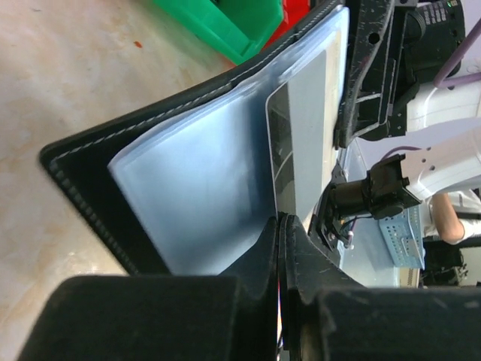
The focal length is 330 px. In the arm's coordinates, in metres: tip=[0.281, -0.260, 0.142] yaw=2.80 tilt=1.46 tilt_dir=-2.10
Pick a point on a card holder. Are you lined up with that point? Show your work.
Card holder: pixel (77, 157)
Going straight down, the gripper lands at: (114, 257)
Error right in the picture ≈ -0.086 m
Error up in the picture ≈ -0.006 m (as if seen from straight overhead; perspective puts the point's pixel above the landing spot)
Picture right, in the arm's axes = (cos(yaw), sin(yaw)) = (cos(2.80), sin(2.80)) = (-0.942, 0.335)
Picture up, in the arm's axes = (-sin(yaw), cos(yaw)) = (-0.335, -0.942)
Move = error right × picture right + error up × picture up = -0.086 × (-0.942, 0.335) + (-0.006) × (-0.335, -0.942) = (0.083, -0.023) m
Target = tip + move = (0.281, -0.260) + (0.083, -0.023) = (0.364, -0.283) m
Distance to move = √(0.083² + (-0.023)²) = 0.086 m
Lined up (within 0.02 m)? 0.086 ≥ 0.02, so no
